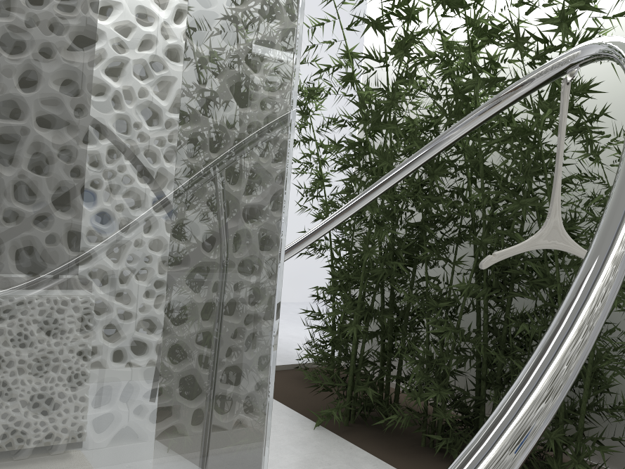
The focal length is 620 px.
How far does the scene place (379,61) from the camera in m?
4.00

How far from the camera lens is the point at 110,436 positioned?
1441 millimetres

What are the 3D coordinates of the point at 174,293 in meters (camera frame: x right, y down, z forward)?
(-0.33, 0.14, 1.51)

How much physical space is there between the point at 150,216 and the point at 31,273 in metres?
0.29

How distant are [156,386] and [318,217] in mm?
4506

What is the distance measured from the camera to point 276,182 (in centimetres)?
164

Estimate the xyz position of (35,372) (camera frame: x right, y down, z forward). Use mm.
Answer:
(-594, 296, 1339)

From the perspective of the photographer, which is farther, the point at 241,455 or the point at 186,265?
the point at 241,455

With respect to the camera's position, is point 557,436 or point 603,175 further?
point 603,175

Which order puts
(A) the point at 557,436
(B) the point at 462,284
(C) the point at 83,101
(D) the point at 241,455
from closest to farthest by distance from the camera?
(C) the point at 83,101
(D) the point at 241,455
(A) the point at 557,436
(B) the point at 462,284

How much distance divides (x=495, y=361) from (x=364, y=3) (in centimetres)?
805

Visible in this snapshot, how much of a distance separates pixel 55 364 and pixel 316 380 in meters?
3.12

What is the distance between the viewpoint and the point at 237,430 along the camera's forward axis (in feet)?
5.35

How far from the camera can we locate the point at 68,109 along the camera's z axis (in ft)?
4.39

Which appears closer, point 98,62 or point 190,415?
point 98,62

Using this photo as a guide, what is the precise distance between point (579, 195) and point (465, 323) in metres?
1.56

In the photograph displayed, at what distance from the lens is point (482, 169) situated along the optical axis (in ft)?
12.7

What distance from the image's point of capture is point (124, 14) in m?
1.39

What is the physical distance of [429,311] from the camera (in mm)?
4117

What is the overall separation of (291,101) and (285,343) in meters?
5.42

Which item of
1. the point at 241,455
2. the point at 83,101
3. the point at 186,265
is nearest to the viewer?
the point at 83,101

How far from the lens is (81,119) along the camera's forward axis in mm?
1354

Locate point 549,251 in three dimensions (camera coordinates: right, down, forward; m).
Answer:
(1.46, 0.10, 3.84)
